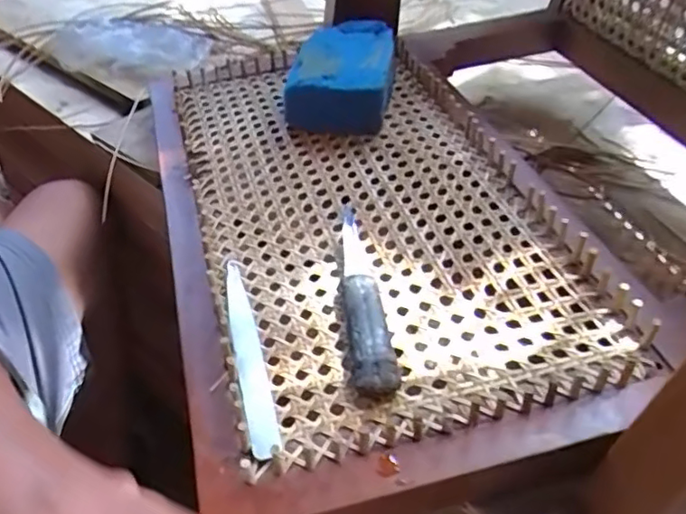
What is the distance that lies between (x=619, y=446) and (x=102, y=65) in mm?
663

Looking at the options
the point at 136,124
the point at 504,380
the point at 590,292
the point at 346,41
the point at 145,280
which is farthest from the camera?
the point at 145,280

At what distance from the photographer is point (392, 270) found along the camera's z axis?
1.366 feet

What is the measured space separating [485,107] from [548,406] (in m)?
0.502

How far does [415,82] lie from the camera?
0.608 metres

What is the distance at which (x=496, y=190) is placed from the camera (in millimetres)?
481

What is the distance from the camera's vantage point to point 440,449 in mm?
317

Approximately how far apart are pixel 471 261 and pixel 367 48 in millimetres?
254

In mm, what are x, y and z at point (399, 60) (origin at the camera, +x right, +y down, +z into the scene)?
(58, -208, 637)

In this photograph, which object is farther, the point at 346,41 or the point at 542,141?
the point at 542,141

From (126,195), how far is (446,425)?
45.4 cm

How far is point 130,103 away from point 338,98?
11.60 inches

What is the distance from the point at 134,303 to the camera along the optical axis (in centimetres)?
73.6

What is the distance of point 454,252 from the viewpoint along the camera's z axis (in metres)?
0.429

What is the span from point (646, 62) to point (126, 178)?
54.5 centimetres

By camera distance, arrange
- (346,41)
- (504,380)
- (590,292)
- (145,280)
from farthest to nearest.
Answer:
(145,280) > (346,41) > (590,292) > (504,380)

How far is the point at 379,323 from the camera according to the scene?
368 millimetres

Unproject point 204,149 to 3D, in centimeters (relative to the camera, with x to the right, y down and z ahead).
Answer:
(-12.7, -9.9, 53.5)

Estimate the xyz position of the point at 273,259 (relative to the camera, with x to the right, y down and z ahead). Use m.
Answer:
(-0.051, 0.002, 0.427)

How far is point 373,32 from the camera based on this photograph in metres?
0.585

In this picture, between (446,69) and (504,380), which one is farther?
(446,69)

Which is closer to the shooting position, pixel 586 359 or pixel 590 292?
pixel 586 359

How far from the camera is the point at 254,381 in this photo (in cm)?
34.9
